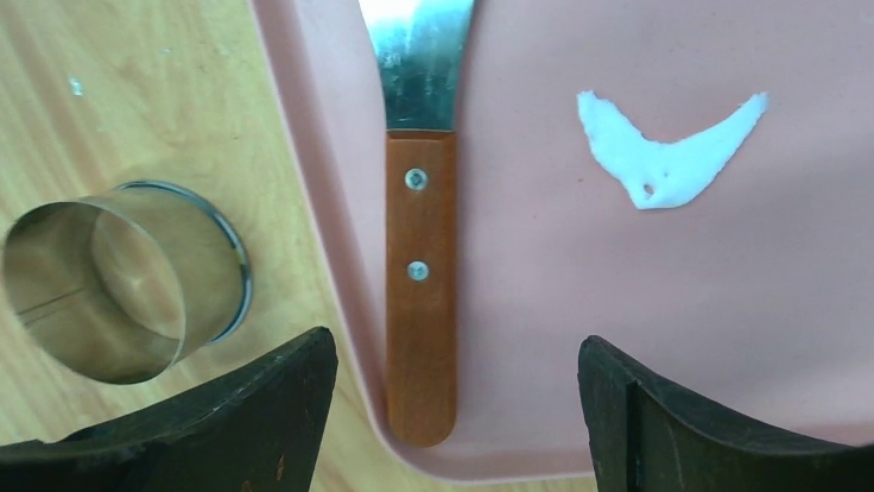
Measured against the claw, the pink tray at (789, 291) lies right.
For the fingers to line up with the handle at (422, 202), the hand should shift 1.1 cm left.
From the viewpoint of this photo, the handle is 16.5 cm away.
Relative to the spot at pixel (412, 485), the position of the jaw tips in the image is higher.
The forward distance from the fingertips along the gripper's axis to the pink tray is 2.7 cm.
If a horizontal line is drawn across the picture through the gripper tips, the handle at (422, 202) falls above it.
